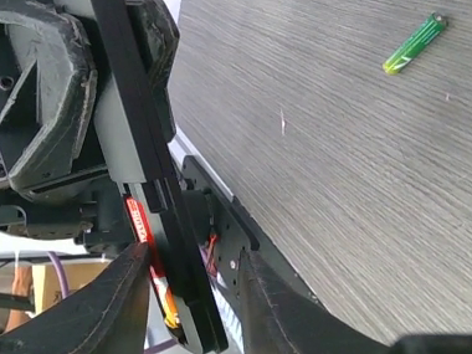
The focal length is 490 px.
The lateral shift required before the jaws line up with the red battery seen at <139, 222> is 16 mm to the left.
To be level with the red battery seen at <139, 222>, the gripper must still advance 6 mm.
